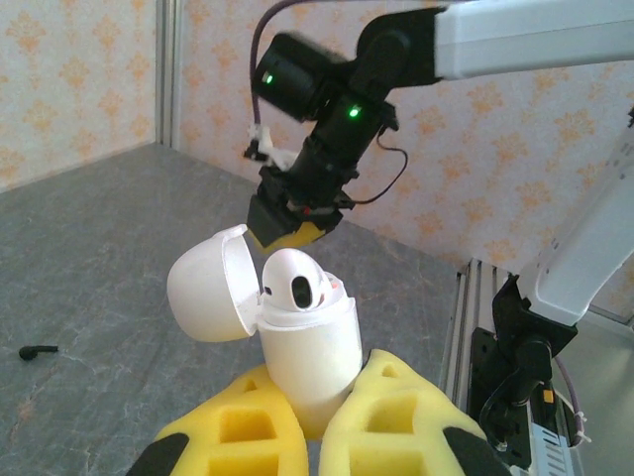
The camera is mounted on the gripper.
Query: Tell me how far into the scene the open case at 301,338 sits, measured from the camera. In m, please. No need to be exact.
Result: 0.08 metres.
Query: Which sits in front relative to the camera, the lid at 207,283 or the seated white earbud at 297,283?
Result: The seated white earbud.
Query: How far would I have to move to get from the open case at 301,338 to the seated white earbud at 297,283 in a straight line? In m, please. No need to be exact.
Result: 0.01 metres.
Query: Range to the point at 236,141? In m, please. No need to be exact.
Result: 0.86 metres.
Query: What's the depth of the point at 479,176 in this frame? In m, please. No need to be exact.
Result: 0.69 metres.
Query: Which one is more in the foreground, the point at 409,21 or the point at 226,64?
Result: The point at 409,21.
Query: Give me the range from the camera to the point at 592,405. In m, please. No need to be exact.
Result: 0.52 metres.
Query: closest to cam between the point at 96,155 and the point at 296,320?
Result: The point at 296,320.
